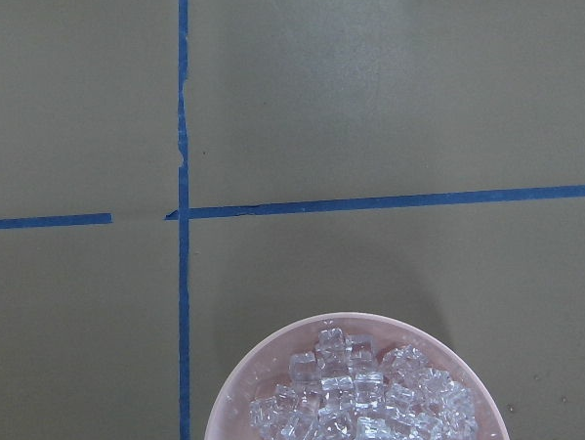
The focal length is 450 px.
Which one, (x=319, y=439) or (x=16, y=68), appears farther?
(x=16, y=68)

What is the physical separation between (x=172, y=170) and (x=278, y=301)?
0.531 ft

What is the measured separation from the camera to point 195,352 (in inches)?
16.24

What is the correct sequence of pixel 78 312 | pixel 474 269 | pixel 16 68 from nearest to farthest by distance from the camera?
pixel 474 269 → pixel 78 312 → pixel 16 68

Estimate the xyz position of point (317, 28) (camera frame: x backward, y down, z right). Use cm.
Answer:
(-43.5, -18.4, 2.4)

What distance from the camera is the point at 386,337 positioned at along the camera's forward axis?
343 mm

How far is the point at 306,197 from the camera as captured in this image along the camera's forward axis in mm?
418

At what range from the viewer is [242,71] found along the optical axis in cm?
43.8

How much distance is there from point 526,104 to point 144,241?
0.37 meters

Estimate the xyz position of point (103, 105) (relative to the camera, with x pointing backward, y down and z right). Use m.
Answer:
(-0.451, -0.115, -0.190)

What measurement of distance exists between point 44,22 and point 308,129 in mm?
304

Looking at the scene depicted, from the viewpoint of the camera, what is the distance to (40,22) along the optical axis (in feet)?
1.54

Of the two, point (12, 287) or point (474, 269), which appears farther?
point (12, 287)

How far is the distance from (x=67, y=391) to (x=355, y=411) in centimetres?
27.0

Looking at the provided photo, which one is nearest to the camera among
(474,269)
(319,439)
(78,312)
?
(319,439)

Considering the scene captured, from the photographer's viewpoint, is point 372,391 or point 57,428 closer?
point 372,391

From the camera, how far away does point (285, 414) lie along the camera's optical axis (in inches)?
14.20

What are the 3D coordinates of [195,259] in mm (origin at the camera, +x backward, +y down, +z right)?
(-423, 37, -91)

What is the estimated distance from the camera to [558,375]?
1.237 ft

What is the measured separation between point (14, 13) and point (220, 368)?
42.7 centimetres

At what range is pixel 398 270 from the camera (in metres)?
0.40

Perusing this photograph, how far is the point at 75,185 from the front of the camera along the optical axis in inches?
17.51

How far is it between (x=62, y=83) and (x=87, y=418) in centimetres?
32.9
